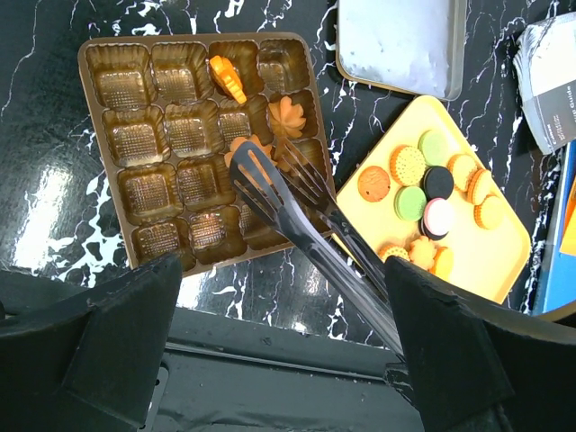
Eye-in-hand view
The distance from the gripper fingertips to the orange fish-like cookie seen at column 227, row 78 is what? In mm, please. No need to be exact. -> It's 179 millimetres.
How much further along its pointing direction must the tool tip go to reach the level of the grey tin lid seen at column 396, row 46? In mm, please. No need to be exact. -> 340 millimetres ahead.
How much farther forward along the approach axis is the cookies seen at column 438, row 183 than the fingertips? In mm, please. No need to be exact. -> Roughly 232 millimetres ahead of the tips.
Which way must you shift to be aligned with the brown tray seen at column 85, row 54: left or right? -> Confirmed: left.
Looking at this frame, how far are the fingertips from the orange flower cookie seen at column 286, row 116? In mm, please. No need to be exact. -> Roughly 199 millimetres.
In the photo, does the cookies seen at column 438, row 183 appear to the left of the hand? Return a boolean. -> False
